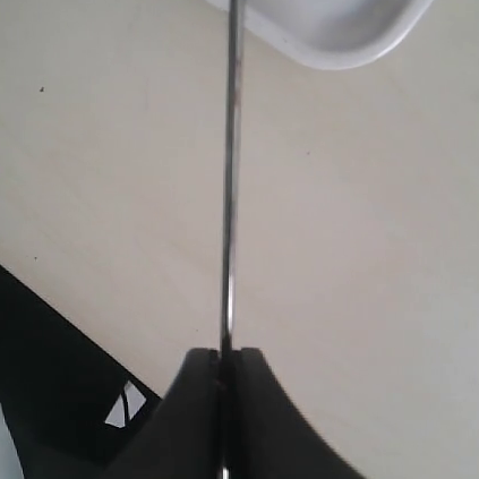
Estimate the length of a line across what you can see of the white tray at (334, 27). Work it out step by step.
Physical size ≈ 6.0 cm
Edge pixels: (247, 27), (412, 27)
Apparent size = 412 - 247 = 165 px
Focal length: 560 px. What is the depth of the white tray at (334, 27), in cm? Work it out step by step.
Depth = focal length × physical size / apparent size = 560 × 6.0 / 165 = 20.4 cm
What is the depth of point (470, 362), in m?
0.25
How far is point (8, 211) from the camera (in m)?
0.27
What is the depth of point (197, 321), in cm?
27.1
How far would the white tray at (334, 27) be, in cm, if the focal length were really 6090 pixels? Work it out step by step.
Depth = focal length × physical size / apparent size = 6090 × 6.0 / 165 = 221.5 cm
